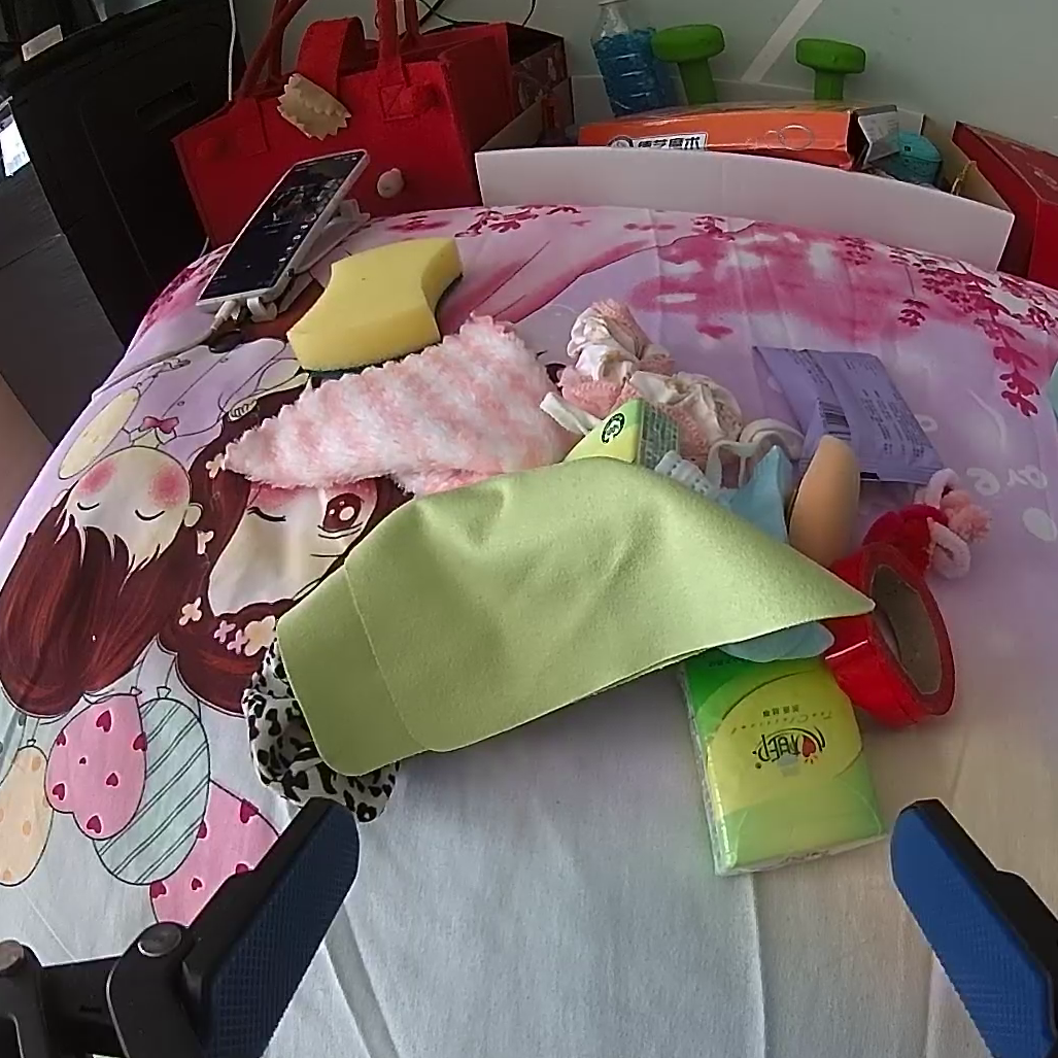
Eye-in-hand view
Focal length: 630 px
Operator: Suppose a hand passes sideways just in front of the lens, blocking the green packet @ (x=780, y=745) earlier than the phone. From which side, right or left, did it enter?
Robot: right
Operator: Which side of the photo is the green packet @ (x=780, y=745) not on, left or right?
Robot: left
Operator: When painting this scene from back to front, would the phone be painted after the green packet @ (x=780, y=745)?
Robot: no
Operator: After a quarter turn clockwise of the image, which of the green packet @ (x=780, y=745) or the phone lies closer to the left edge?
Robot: the green packet
